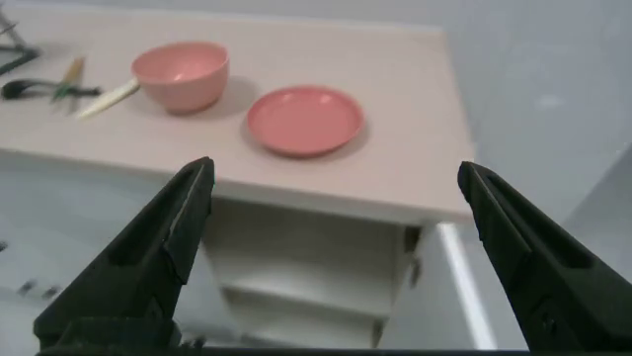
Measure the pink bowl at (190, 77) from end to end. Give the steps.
Real span ≈ 12.7 cm
Edges: (138, 80), (228, 75)
Apparent span = √((228 − 138)² + (80 − 75)²) = 90 px
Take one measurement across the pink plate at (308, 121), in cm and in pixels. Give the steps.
Real span ≈ 16.7 cm
Edges: (248, 121), (362, 121)
Apparent span = 362 − 248 = 114 px
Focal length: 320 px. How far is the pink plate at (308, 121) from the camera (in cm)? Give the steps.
Distance from the camera = focal length × real span / apparent span = 320 × 16.7 / 114 = 46.9 cm
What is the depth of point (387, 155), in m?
0.437
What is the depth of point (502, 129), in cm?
95.1
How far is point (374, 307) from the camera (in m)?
0.660
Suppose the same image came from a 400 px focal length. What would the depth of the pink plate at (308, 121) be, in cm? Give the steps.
Distance from the camera = focal length × real span / apparent span = 400 × 16.7 / 114 = 58.6 cm
